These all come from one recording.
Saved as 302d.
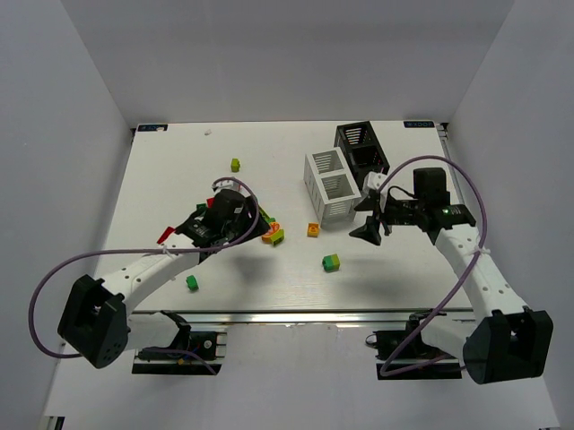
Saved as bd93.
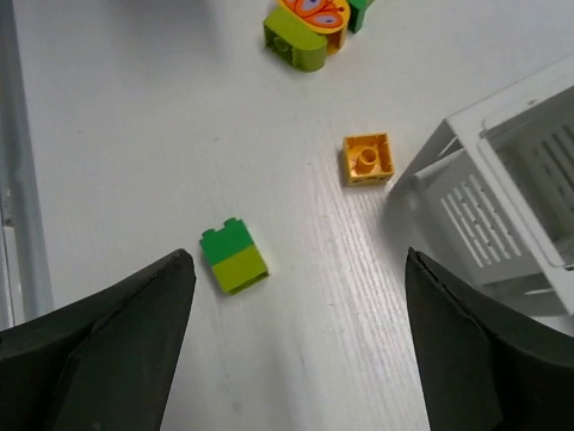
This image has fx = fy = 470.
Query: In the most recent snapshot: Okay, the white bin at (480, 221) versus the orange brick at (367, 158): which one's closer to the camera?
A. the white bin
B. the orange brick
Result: A
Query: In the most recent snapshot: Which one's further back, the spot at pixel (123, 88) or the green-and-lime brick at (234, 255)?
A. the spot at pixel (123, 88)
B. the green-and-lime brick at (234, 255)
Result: A
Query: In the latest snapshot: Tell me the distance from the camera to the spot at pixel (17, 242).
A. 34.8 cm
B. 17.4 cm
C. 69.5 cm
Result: A
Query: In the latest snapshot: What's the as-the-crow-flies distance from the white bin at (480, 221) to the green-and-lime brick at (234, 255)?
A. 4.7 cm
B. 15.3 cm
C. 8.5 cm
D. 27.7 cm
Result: B
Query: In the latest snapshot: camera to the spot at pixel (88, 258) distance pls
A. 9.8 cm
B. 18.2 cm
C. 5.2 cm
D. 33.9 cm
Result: D
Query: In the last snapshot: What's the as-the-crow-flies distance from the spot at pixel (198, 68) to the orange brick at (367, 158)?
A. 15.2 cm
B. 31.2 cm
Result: A
